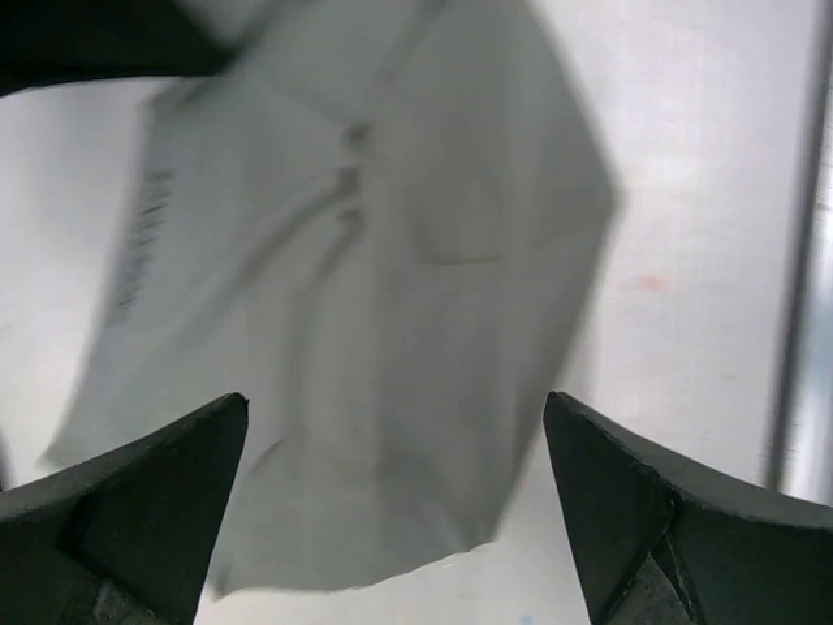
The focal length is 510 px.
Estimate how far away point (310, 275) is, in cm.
22.0
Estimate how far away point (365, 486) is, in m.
0.228
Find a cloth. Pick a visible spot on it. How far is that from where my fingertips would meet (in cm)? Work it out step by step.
Where the fingertips would meet: pixel (396, 400), depth ≈ 14.8 cm
Cloth: pixel (379, 261), depth ≈ 21.2 cm
Ahead = object depth − fingertip depth = 21.2 − 14.8 = 6.4 cm
Right of the fingertips ≈ -1.1 cm
Down from the fingertips ≈ -4.8 cm
Total distance = √(ahead² + right² + down²) = √(6.4² + (-1.1)² + (-4.8)²) = 8.1 cm
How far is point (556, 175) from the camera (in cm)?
19.2
